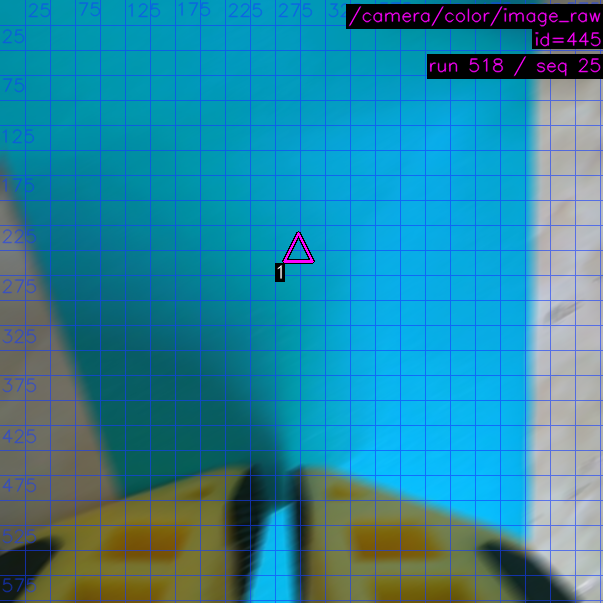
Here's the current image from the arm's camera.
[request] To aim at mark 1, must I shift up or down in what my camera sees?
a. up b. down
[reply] a
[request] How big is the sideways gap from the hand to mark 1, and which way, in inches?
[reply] 0.2 in right
